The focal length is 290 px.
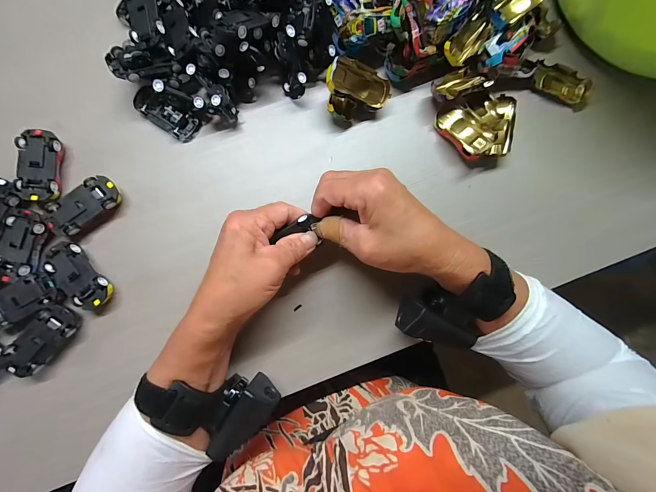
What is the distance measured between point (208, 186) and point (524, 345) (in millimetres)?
318

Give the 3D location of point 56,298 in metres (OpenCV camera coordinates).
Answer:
(-0.240, 0.046, 0.255)

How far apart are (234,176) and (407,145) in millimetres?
183

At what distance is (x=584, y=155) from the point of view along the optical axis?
34.5cm

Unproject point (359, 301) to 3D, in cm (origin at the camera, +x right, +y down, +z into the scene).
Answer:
(3.2, 5.6, 28.8)

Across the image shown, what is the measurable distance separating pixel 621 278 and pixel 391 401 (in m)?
1.528

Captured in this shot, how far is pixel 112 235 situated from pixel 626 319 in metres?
1.839

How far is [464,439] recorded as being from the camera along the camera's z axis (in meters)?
0.199

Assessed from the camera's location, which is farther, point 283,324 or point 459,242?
point 283,324

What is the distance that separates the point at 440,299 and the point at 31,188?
0.379m

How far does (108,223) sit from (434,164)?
1.092 feet

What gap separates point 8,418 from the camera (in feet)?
0.842

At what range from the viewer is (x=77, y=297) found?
254 millimetres

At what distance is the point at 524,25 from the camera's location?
0.930ft

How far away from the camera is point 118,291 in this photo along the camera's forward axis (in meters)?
0.271

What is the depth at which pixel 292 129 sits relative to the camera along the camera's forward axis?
0.303m

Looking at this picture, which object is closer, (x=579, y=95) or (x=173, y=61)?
(x=173, y=61)

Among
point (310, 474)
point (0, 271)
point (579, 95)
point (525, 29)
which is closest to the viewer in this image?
point (310, 474)

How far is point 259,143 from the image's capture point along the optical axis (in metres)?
0.298

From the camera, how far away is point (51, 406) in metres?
0.260

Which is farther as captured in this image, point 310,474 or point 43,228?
point 43,228

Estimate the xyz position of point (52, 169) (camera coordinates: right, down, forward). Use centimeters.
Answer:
(-25.4, -7.0, 26.6)

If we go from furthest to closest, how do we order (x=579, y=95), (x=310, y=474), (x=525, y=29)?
(x=579, y=95) → (x=525, y=29) → (x=310, y=474)
